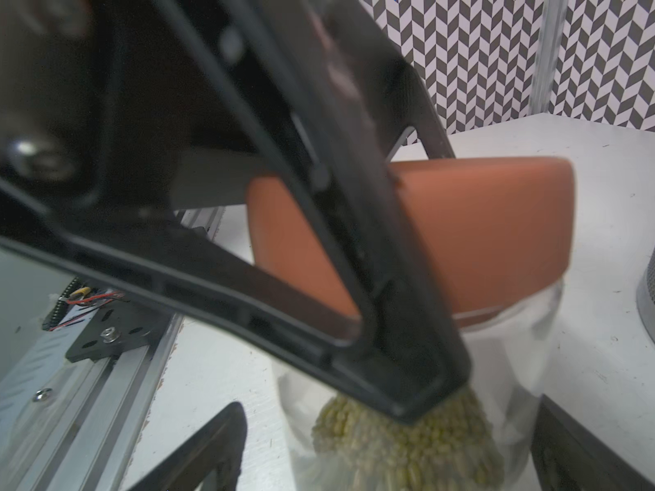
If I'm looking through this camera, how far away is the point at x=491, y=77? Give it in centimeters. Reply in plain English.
The point at x=491, y=77 has a depth from the camera of 55.5 cm.
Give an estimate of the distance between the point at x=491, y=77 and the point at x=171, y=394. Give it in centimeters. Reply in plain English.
Straight-line distance, the point at x=491, y=77 to the point at x=171, y=394: 71.8 cm.
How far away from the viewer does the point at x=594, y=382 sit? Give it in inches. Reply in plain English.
Relative to the camera, the point at x=594, y=382 sits at a depth of 5.2 in.
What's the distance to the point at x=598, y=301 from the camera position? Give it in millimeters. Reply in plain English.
The z-distance from the camera to the point at x=598, y=301 is 173 mm.
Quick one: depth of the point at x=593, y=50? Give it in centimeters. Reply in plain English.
The range from the camera to the point at x=593, y=50 is 47.0 cm.
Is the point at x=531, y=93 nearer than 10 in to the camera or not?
no
